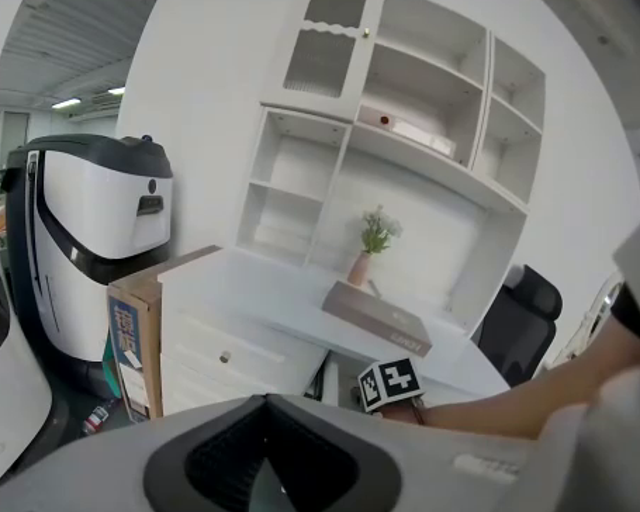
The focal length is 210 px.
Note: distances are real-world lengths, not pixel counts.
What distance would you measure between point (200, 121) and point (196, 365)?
3.580 feet

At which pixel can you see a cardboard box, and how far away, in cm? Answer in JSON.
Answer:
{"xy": [138, 343], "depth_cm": 39.9}

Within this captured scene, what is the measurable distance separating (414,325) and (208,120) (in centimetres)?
118.9

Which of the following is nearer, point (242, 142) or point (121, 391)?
point (121, 391)

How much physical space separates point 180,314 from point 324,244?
2.286ft

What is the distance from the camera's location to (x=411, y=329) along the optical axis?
504 mm

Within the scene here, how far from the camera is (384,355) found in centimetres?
42.0

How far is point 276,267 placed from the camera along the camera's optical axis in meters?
0.704

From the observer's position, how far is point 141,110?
0.855m

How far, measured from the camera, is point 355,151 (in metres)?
0.902

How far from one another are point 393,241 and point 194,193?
979 mm

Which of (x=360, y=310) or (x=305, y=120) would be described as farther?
(x=305, y=120)

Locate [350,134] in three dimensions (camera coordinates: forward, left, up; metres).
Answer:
(0.733, -0.121, 0.429)

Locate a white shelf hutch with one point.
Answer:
(414, 103)

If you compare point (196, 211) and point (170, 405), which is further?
point (196, 211)

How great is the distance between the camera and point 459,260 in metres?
0.966

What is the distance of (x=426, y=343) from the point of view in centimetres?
46.2

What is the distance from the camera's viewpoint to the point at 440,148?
0.646 metres

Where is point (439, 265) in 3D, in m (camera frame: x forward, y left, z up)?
(0.975, -0.559, -0.030)
